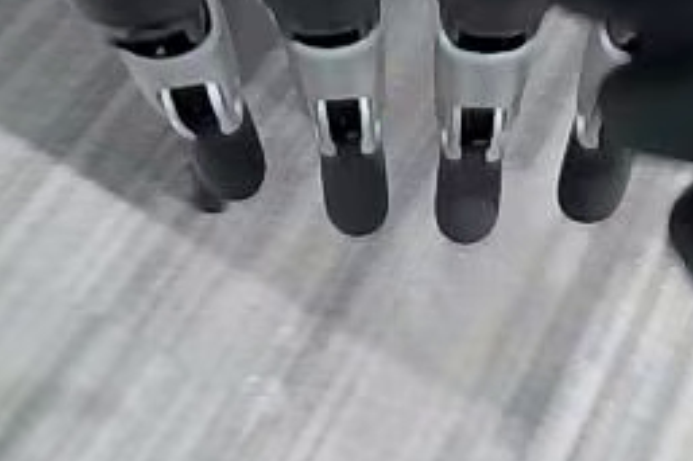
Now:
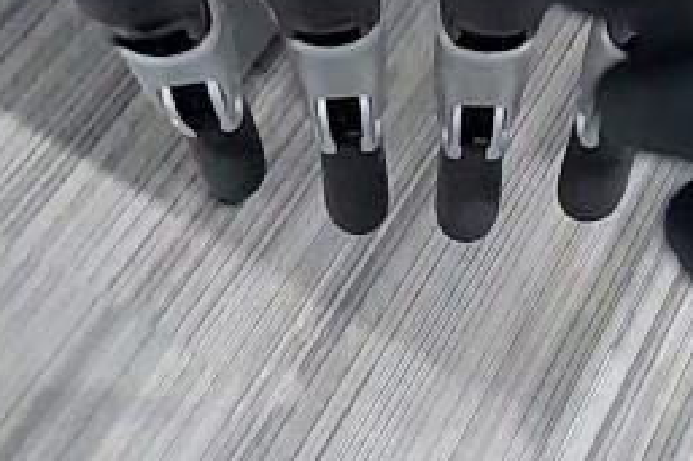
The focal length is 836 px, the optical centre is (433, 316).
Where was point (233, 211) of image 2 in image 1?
[214, 217]
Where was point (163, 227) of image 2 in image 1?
[143, 233]
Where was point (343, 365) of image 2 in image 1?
[329, 372]
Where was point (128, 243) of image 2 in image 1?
[108, 250]
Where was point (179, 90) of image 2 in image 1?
on the gripper
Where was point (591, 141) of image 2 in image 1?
on the gripper
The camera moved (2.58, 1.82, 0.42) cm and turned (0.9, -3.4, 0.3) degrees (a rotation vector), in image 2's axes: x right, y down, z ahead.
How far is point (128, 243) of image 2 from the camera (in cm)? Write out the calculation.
In image 1: (108, 250)
Lens distortion: small
With the camera's turn undone = (108, 250) rotated by (-0.9, 3.4, -0.3) degrees = (164, 266)
Disparity in x = 164 − 128 = 36 px
Pixels from centre = 164 − 433 = -269 px
Depth = (focal length × move right − pixels from centre × move ahead) / disparity = (836 × 2.58 − (-269) × 0.42) / 36 = (2156.88 − (-112.98)) / 36 = 2269.86 / 36 = 63.1 cm
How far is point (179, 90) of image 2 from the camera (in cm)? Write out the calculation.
In image 1: it moves with the camera, so can't triangulate
Depth by eye ≈ 16.6 cm
